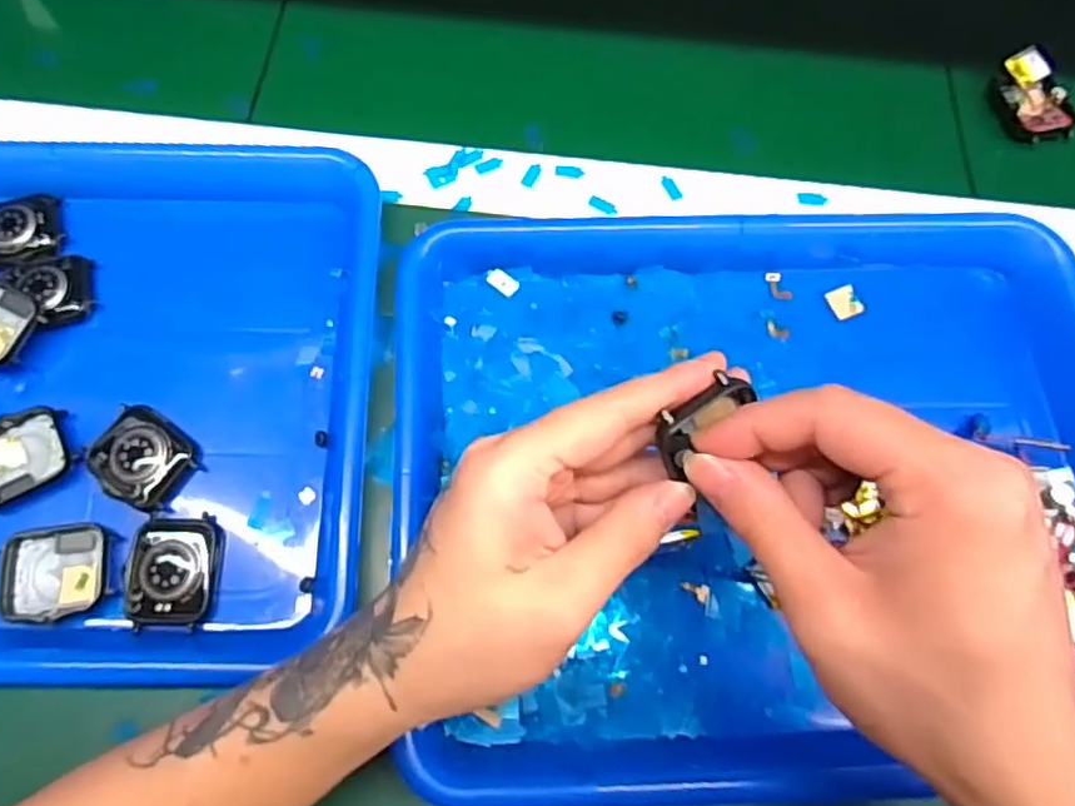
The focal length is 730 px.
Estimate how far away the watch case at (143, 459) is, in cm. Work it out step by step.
Endpoints: (173, 423), (108, 496)
Real size ≈ 4.4 cm
Apparent size = √((173 − 108)² + (496 − 423)²) = 98 px
Distance from the camera = focal length × real size ÷ apparent size = 730 × 4.4 ÷ 98 = 32.8 cm
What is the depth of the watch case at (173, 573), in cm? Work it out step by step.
Endpoints: (173, 518), (173, 628)
Real size ≈ 4.7 cm
Apparent size = 628 − 518 = 110 px
Distance from the camera = focal length × real size ÷ apparent size = 730 × 4.7 ÷ 110 = 31.2 cm
